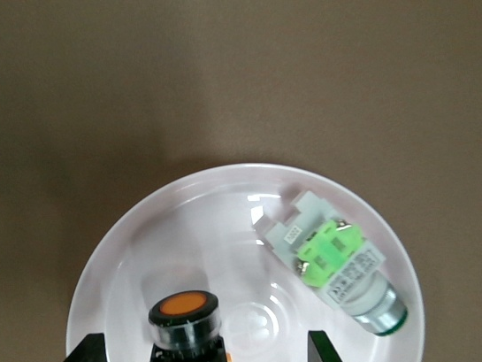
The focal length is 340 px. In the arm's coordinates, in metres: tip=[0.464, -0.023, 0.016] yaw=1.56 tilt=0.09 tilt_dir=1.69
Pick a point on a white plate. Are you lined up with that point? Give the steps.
White plate: at (188, 238)
Going straight down, the gripper lands at: (206, 338)
Gap right in the image ≈ -0.007 m
Gap up in the image ≈ 0.045 m
Image right, in the arm's axes = (cos(yaw), sin(yaw)) = (cos(1.56), sin(1.56)) = (0.011, 1.000)
Image up, in the arm's axes = (-sin(yaw), cos(yaw)) = (-1.000, 0.011)
Move = gap right × image right + gap up × image up = -0.007 × (0.011, 1.000) + 0.045 × (-1.000, 0.011) = (-0.045, -0.007) m
Goal = tip + move = (0.464, -0.023) + (-0.045, -0.007) = (0.419, -0.030) m
Distance to move = √((-0.045)² + (-0.007)²) = 0.046 m
Lined up (within 0.02 m)? 0.046 ≥ 0.02, so no
